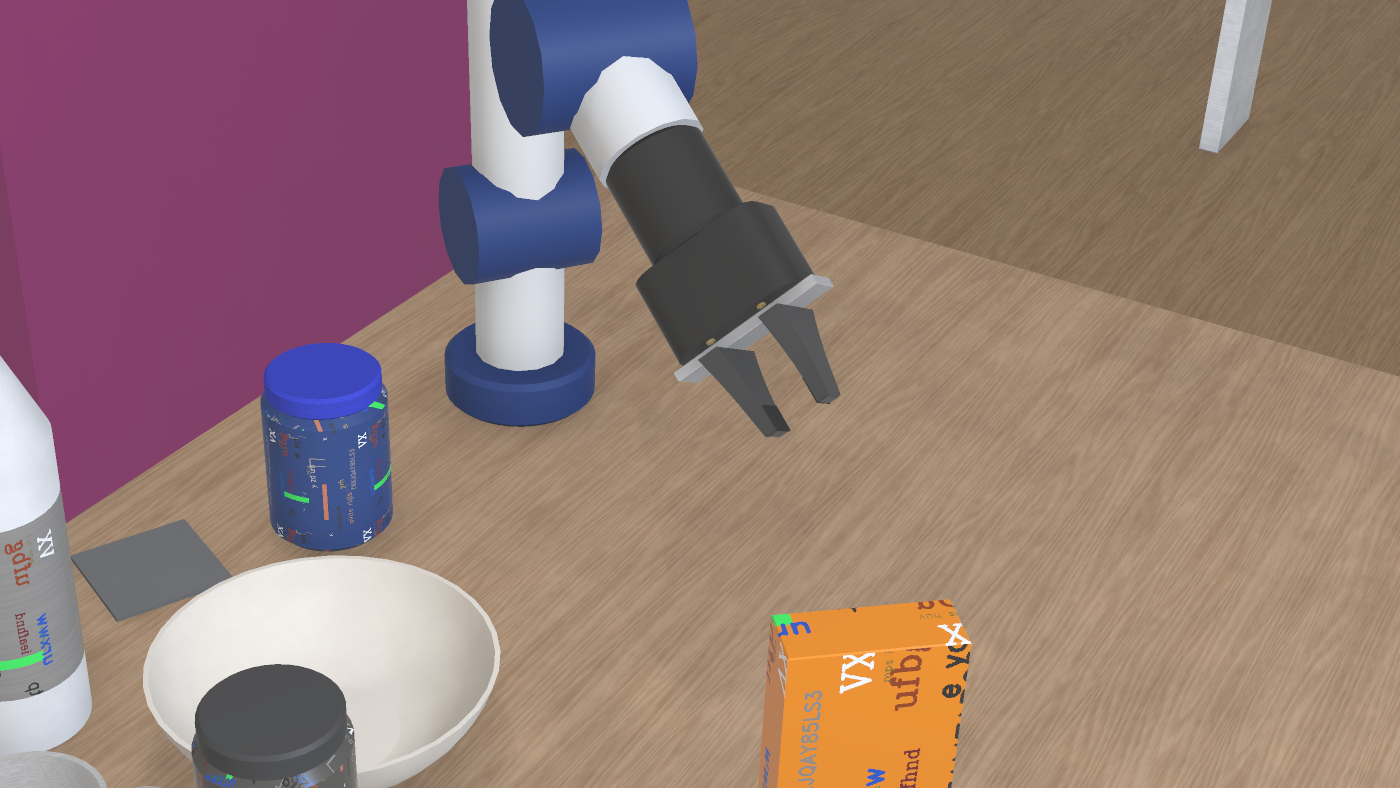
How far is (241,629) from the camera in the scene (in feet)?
3.880

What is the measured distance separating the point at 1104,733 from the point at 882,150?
270.8cm

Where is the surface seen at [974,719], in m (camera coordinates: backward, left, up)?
(-1.187, -0.160, -0.190)

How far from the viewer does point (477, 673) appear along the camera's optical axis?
114.9 centimetres

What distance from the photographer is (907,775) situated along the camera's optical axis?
3.380 feet

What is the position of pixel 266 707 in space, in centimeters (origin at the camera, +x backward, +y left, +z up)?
(-96.3, 20.6, -14.9)

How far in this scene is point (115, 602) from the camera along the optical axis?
4.080 ft

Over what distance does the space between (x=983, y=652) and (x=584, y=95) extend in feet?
1.394

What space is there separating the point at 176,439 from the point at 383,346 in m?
0.747

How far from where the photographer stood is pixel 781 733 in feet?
3.277

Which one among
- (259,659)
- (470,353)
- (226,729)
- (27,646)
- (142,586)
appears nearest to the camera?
(226,729)

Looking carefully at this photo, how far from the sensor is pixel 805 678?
98.3cm

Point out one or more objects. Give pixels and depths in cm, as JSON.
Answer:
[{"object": "bowl", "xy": [349, 633], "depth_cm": 120.2}, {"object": "tile", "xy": [150, 569], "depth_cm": 127.4}]

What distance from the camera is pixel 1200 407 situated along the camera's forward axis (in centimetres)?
150.0

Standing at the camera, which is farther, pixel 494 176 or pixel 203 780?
pixel 494 176

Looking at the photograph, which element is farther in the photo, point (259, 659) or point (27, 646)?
point (259, 659)

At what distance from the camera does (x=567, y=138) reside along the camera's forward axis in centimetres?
379.5

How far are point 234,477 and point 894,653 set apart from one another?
56.5 centimetres
